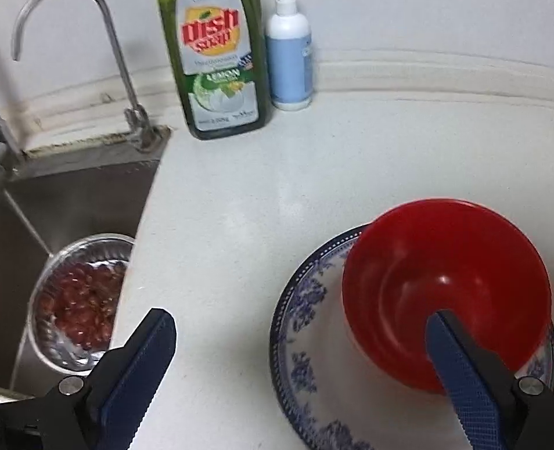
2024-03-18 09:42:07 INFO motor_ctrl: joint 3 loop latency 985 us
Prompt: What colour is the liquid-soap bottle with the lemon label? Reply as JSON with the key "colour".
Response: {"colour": "green"}

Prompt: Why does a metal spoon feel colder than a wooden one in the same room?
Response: Metal conducts heat away from your hand faster than wood does, so it feels colder.

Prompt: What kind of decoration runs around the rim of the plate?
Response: The rim has a blue floral-looking pattern with a dark blue edge.

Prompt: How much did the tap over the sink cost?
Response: The photo can't tell me what the tap cost.

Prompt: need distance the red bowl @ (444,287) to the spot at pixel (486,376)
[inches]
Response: 6.1 inches

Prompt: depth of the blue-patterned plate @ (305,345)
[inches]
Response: 9.2 inches

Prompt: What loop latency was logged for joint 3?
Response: 985 us

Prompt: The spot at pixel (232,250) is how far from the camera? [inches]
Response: 12.6 inches

